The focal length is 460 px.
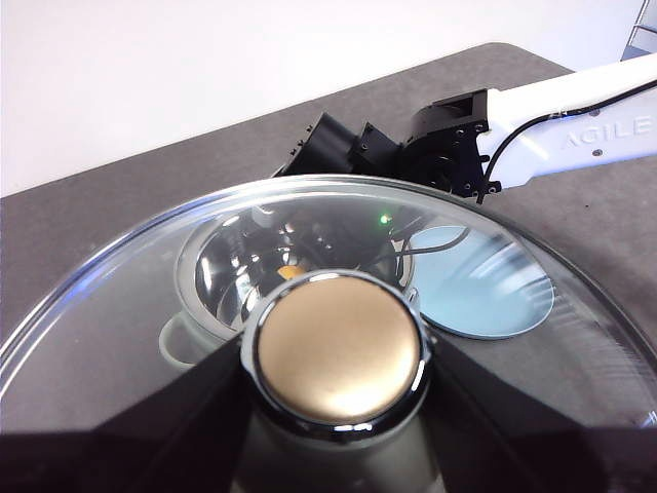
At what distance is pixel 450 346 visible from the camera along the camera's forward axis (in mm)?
114

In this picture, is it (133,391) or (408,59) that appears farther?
(408,59)

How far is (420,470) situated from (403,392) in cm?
3.1

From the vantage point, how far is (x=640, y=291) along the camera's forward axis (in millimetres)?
585

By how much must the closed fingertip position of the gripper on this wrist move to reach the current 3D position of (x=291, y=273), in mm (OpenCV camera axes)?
(-18, -16, 57)

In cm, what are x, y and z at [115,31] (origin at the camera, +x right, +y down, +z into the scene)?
(-32.4, -31.7, 68.8)

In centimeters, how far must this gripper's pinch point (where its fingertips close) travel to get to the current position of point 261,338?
3.8

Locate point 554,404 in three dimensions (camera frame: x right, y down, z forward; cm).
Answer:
(13.6, 9.8, 29.1)

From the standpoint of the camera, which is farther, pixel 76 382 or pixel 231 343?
pixel 76 382

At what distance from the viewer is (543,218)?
68.4cm

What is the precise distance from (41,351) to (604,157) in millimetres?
396

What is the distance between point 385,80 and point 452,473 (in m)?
0.999

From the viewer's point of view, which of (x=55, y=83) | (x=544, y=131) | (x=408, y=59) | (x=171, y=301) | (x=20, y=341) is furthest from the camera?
(x=408, y=59)

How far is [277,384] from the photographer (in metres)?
0.091

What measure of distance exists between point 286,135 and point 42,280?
1.505 feet

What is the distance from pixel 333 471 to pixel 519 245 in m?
0.122

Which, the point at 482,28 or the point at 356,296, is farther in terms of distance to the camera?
the point at 482,28

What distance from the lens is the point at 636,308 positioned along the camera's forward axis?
0.566 metres

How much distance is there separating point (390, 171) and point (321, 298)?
32.6cm

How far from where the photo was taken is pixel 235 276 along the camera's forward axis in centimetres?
19.2

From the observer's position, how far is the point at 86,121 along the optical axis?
74.5 cm

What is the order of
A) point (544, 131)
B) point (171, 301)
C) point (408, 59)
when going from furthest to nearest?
point (408, 59) → point (544, 131) → point (171, 301)

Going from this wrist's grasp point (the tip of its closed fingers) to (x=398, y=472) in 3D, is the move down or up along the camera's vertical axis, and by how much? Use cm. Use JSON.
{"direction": "down", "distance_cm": 2.4}

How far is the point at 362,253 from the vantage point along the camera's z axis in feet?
0.648

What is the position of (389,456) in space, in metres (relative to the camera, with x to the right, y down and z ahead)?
(0.012, 0.045, 0.101)

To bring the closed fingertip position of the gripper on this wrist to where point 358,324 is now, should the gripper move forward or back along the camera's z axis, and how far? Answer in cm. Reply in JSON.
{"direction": "back", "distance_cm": 3.3}

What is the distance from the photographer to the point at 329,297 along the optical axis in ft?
0.343
